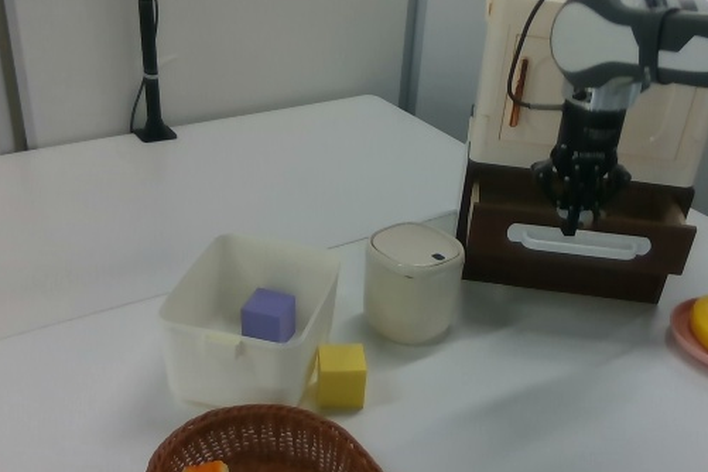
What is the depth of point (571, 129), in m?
1.035
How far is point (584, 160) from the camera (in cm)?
106.9
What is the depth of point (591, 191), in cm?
108.7
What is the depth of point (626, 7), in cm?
82.9
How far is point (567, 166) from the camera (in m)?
1.071
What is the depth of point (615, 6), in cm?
82.8
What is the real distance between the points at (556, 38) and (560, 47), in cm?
1.2
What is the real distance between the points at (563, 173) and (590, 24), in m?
0.260
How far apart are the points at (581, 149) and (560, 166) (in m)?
0.042
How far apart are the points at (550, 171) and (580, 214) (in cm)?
7.5
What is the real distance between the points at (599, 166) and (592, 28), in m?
0.254
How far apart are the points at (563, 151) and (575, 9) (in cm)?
23.3
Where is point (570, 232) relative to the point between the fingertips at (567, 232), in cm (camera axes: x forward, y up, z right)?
-1.2, -0.1, 0.1
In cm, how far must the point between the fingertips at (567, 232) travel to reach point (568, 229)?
1.5
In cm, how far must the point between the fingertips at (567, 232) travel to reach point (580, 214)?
3.3
